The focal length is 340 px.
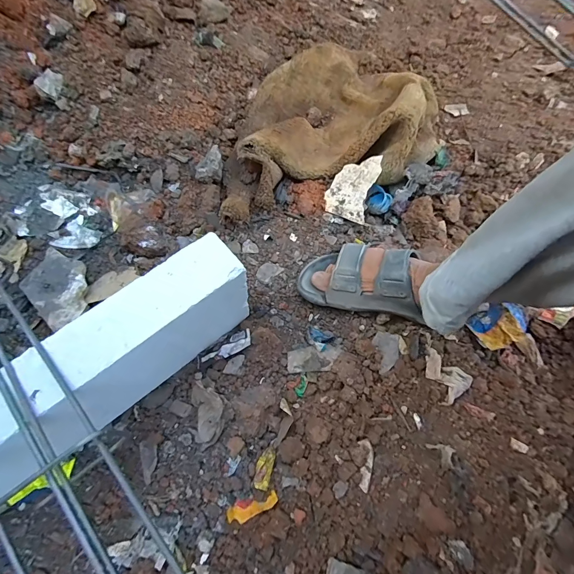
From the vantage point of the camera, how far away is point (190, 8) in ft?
2.994

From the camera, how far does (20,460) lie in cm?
39.2

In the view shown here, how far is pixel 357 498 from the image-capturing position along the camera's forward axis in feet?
1.598

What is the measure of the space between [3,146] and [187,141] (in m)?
0.426

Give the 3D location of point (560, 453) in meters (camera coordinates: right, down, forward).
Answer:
(0.426, 0.259, 0.530)

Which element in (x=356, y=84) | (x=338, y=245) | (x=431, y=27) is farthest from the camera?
(x=431, y=27)

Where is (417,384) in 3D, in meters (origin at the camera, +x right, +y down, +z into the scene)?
(0.212, 0.158, 0.550)

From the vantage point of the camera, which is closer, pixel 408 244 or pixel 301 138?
pixel 408 244

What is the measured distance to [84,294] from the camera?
2.074 ft

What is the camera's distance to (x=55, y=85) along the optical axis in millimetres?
778

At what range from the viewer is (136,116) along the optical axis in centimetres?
78.4

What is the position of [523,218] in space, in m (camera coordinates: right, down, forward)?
(0.207, -0.060, 0.298)

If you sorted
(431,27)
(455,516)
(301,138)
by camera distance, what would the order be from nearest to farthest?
(455,516), (301,138), (431,27)

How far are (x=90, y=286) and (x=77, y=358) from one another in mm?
318

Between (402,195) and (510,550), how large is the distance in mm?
599

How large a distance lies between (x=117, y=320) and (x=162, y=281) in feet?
0.229

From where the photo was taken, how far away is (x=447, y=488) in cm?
47.5

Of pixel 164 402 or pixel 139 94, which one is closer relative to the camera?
pixel 164 402

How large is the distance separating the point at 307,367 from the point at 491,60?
3.362 ft

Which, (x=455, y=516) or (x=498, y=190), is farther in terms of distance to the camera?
(x=498, y=190)

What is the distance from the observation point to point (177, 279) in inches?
17.09

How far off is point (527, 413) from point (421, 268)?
0.291m

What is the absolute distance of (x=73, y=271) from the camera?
25.99 inches
